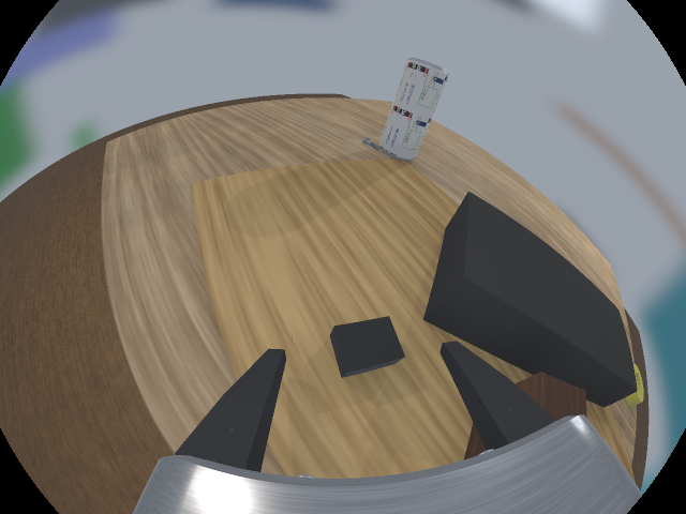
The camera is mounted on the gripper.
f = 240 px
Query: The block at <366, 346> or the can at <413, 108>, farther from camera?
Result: can
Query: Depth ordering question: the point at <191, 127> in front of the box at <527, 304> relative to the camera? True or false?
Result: False
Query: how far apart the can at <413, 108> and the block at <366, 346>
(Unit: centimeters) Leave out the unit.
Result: 25.9
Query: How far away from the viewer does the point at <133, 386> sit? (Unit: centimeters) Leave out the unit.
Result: 65.3
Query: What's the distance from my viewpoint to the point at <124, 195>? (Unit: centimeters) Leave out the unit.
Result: 14.7
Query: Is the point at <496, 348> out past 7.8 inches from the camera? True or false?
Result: False
